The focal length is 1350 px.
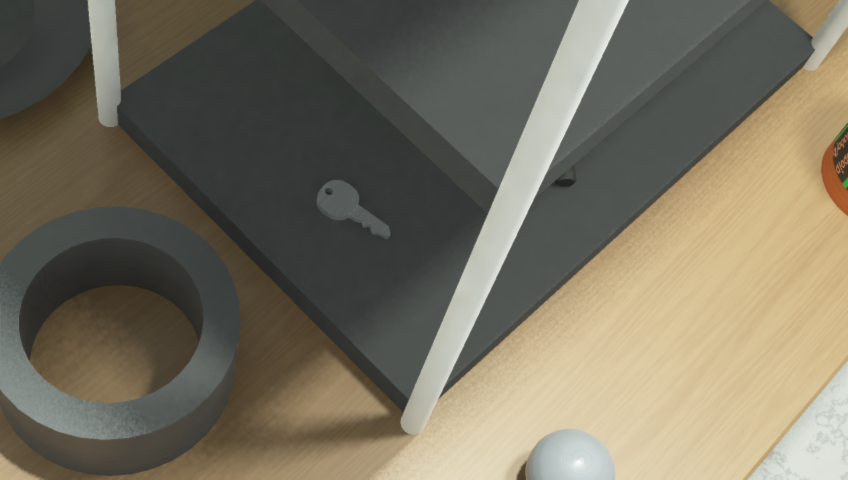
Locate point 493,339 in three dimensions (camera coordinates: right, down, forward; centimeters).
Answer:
(3.2, 4.6, 62.8)

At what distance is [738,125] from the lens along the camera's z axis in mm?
727

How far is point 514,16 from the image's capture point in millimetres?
472

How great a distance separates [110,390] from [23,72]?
0.554ft

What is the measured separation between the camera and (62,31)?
2.211 ft

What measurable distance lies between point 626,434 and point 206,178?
0.233 metres

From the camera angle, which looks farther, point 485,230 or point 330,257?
point 330,257

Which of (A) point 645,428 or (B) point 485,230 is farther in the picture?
(A) point 645,428

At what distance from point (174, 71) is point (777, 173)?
31.9 cm

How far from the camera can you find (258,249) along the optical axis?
0.631m

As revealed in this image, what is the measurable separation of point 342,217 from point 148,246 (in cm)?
9.8

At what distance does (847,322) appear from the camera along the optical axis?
2.242ft

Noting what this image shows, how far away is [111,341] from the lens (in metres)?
0.615

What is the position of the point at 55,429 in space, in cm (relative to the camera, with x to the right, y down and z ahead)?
(-14.8, 7.6, 54.4)

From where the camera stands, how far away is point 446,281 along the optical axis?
638 mm

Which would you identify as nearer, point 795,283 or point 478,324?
point 478,324

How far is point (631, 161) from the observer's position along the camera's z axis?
2.252 feet

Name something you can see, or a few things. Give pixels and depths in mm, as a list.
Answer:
- key [348, 207]: 644 mm
